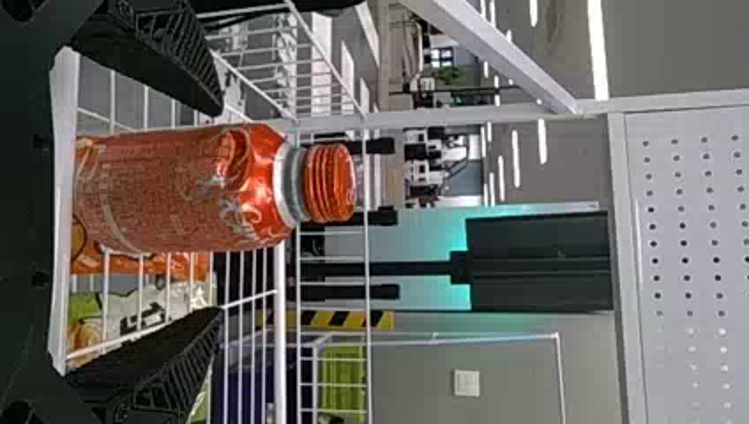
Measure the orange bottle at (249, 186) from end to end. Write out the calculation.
Real size ≈ 13.1 cm
Opposite edges: (76, 193), (353, 183)
Size in the image = √((353 - 76)² + (193 - 183)²) = 277 px
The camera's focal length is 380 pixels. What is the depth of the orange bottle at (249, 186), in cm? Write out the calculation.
Depth = focal length · real size / size in the image = 380 · 13.1 / 277 = 18.0 cm
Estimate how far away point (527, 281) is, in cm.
125.8
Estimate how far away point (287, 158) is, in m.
0.180
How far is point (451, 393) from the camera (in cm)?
192.7
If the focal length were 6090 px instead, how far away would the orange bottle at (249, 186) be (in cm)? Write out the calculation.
Depth = focal length · real size / size in the image = 6090 · 13.1 / 277 = 288.0 cm
